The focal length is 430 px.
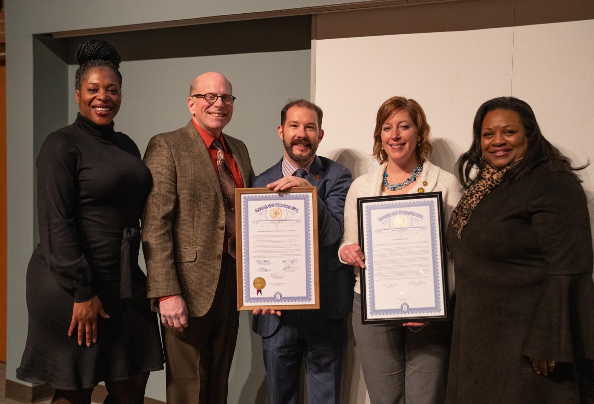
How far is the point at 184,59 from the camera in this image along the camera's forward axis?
314cm

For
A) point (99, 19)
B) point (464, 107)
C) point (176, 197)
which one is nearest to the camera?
point (176, 197)

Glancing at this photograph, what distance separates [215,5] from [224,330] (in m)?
1.94

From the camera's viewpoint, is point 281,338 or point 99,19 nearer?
point 281,338

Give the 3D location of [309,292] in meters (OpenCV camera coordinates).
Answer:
(0.05, 0.40, 1.93)

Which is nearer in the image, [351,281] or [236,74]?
[351,281]

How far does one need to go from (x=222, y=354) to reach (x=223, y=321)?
179mm

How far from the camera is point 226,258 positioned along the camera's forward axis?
208 centimetres

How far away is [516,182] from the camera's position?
5.37ft

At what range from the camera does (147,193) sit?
6.41 feet

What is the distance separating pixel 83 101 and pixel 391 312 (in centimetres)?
160

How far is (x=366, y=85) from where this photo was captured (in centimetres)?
255

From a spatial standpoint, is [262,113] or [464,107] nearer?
[464,107]

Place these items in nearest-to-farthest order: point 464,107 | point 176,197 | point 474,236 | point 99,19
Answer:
point 474,236, point 176,197, point 464,107, point 99,19

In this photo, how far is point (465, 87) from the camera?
238 cm

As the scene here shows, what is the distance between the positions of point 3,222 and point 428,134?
3696 millimetres

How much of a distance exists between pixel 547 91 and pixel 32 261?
103 inches

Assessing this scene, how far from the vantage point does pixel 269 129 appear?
297cm

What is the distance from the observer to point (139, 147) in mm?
3359

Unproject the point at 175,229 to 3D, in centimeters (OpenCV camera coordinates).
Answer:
(-56, 12, 199)

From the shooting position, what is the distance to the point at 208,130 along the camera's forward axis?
7.00 feet

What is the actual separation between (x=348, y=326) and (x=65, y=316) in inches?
60.1

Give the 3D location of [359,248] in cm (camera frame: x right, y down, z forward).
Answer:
(28, 20, 192)
